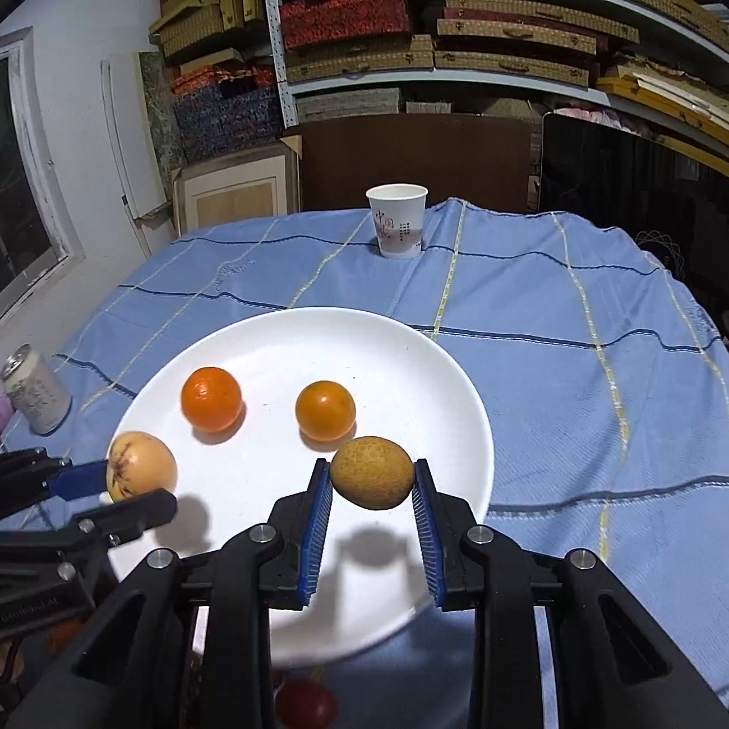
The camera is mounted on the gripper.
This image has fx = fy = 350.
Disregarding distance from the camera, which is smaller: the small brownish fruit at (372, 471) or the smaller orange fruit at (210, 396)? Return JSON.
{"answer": "small brownish fruit"}
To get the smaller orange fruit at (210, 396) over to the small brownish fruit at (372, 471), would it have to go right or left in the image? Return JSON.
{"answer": "right"}
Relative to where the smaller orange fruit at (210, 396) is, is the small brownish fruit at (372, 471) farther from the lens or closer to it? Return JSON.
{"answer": "closer"}
